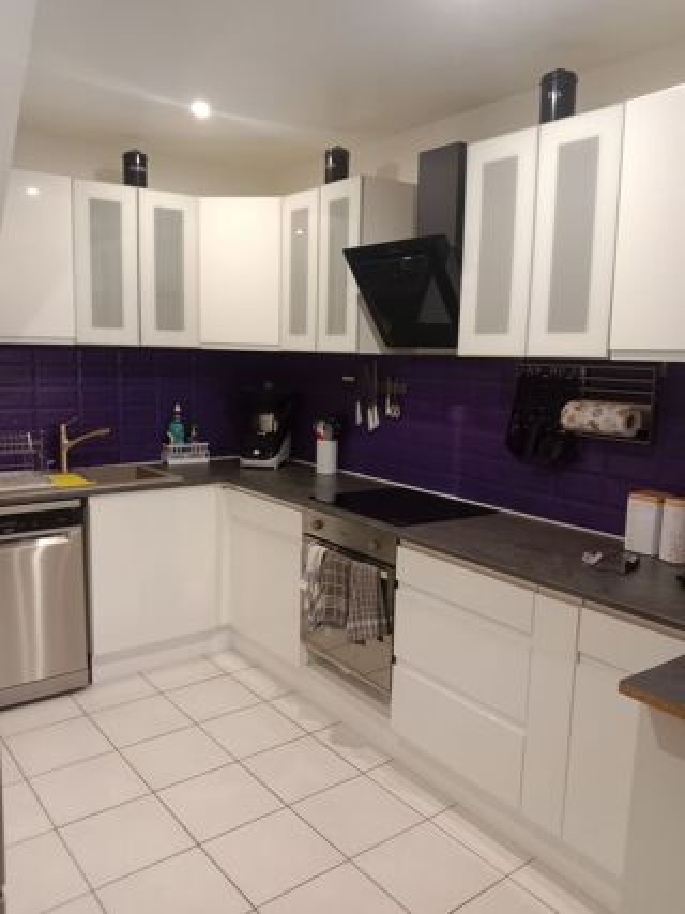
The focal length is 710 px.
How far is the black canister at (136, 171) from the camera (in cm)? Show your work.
Opposite edges: (134, 149), (134, 187)
Real span ≈ 18.0 cm
Span in the image = 187 − 149 = 38 px
Depth = focal length × real span ÷ span in the image = 710 × 18.0 ÷ 38 = 336.3 cm
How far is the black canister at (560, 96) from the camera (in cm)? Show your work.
Opposite edges: (558, 68), (558, 120)
Real span ≈ 17.1 cm
Span in the image = 120 − 68 = 52 px
Depth = focal length × real span ÷ span in the image = 710 × 17.1 ÷ 52 = 233.5 cm
